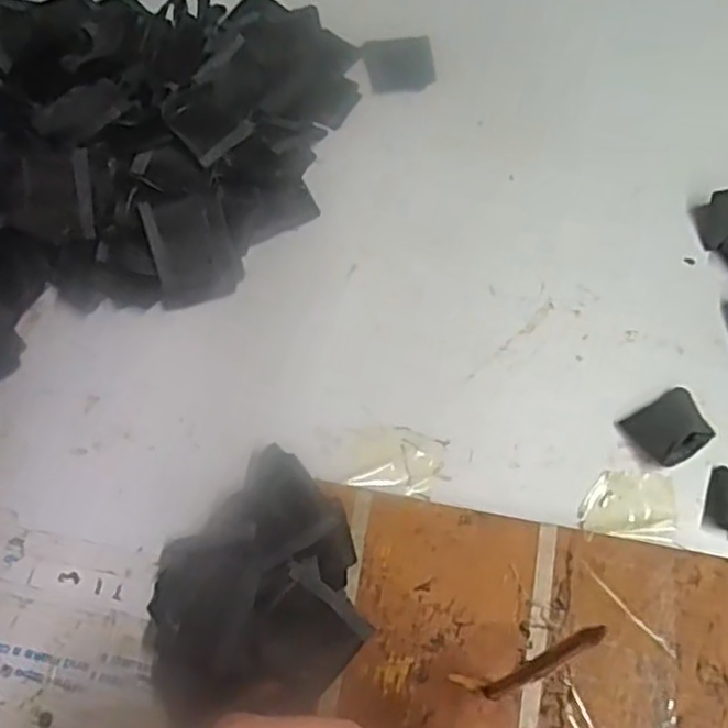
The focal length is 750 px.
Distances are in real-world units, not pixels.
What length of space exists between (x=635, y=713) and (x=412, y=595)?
0.122 metres

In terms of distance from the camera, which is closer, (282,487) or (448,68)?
(282,487)

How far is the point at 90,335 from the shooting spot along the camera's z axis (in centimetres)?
48.0

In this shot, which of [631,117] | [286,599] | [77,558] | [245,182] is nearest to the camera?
[286,599]

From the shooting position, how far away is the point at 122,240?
457 millimetres

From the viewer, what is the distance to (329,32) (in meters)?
0.569

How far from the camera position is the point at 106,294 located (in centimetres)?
47.5

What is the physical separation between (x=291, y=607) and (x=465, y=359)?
182 mm

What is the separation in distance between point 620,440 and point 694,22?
1.181 feet

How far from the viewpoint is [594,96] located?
1.823ft

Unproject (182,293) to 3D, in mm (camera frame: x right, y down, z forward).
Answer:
(-114, -44, 468)

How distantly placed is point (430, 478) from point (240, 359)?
0.141 meters

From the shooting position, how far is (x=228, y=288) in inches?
18.86

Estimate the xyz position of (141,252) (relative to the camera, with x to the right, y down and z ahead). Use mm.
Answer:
(-136, -68, 457)

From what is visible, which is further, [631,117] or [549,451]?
[631,117]

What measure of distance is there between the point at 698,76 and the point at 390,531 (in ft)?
1.367

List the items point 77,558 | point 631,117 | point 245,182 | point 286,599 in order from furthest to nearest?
point 631,117 → point 245,182 → point 77,558 → point 286,599

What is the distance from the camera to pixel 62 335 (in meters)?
0.481

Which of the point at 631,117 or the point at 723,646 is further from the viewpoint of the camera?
the point at 631,117

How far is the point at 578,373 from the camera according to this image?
1.504ft

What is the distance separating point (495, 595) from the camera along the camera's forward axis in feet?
1.294

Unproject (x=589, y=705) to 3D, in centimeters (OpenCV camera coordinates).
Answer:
(11.2, 16.9, 37.2)

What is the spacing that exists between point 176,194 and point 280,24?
0.595 feet
